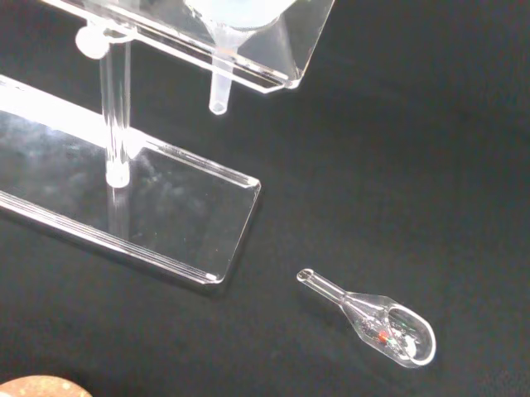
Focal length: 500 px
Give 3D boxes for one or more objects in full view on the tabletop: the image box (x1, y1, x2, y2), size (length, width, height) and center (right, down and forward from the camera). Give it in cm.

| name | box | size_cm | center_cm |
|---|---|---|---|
| clear glass scoop | [297, 269, 436, 368] | [10.5, 3.1, 1.9] | [7.1, 8.3, 35.6] |

